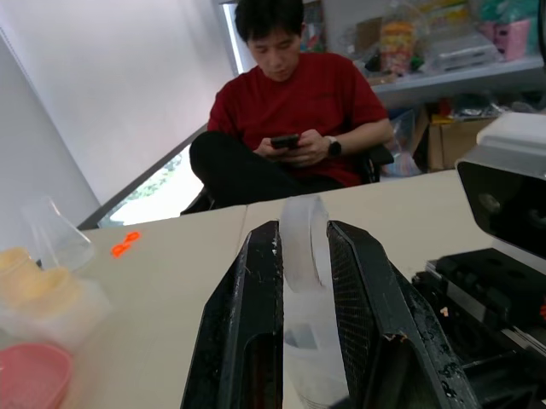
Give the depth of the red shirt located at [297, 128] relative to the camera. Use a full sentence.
The range from the camera to the red shirt located at [297, 128] is 94.9 cm.
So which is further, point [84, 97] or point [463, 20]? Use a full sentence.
Of point [84, 97] and point [463, 20], the one sitting further away is point [463, 20].
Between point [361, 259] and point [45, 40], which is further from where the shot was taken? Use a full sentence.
Of point [45, 40] and point [361, 259], the one with the larger depth is point [45, 40].
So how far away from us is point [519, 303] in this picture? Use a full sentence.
The camera is separated from point [519, 303] by 10.8 cm.
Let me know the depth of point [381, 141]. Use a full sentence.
The distance between the lens and point [381, 141] is 94.7 cm.
